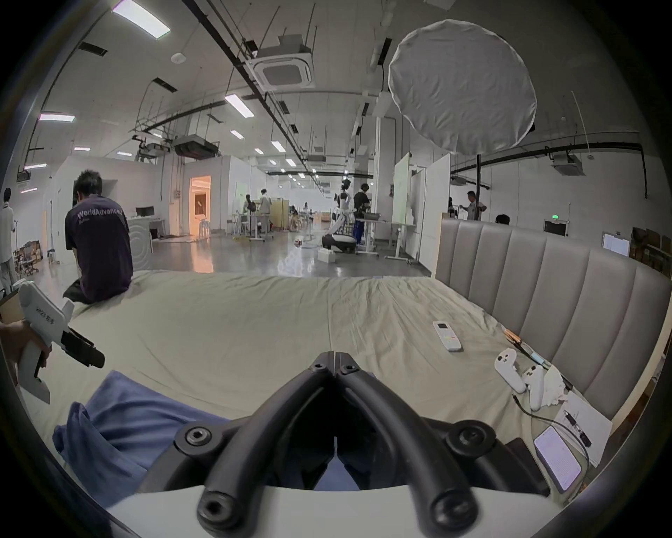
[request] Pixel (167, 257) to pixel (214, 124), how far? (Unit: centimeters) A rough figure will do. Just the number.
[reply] 523
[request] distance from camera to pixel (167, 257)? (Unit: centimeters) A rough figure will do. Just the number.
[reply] 332
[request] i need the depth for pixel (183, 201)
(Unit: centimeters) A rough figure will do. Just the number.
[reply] 579
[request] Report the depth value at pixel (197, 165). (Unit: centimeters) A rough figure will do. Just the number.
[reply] 559
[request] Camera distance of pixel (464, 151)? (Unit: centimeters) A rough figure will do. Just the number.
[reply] 88
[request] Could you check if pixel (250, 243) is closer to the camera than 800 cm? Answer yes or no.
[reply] Yes
